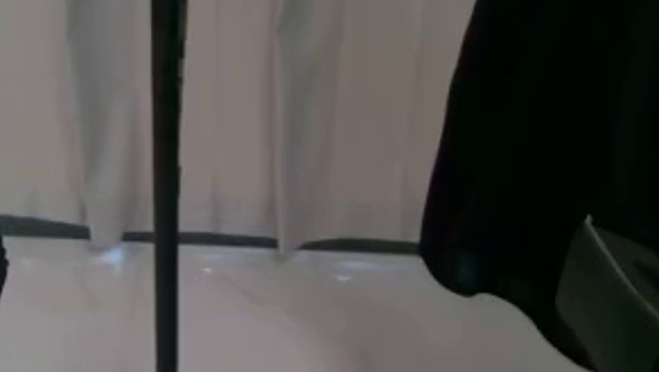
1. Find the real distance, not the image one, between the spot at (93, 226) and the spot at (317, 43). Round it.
around 0.6 m
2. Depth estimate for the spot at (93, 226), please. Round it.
around 1.5 m
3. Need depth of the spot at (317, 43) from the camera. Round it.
around 1.5 m
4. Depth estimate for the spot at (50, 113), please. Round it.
around 1.5 m
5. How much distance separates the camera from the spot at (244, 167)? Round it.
around 1.6 m
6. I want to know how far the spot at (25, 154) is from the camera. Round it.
around 1.5 m
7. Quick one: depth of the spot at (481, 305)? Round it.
around 1.5 m
